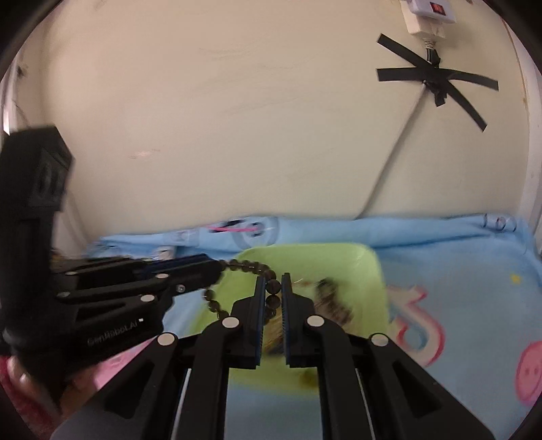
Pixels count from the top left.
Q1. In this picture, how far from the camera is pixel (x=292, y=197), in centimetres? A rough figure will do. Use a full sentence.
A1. The range from the camera to pixel (x=292, y=197) is 32 centimetres.

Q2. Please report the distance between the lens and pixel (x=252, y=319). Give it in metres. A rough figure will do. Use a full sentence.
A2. Seen from the camera, pixel (x=252, y=319) lies at a depth of 0.08 metres.

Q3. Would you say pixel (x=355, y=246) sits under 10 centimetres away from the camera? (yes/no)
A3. no

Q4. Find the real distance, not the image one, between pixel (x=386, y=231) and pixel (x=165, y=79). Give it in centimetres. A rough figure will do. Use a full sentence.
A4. The real-world distance between pixel (x=386, y=231) and pixel (x=165, y=79) is approximately 42 centimetres.

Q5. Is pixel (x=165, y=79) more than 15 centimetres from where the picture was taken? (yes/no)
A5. yes

